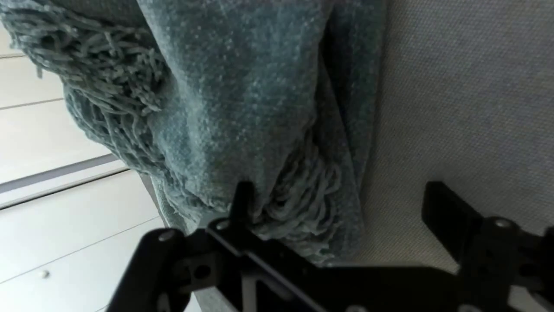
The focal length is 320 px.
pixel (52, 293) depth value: 1.85m
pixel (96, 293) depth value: 1.96m
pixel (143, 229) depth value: 2.22m
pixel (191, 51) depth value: 0.14m
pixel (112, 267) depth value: 2.05m
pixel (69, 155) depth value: 2.08m
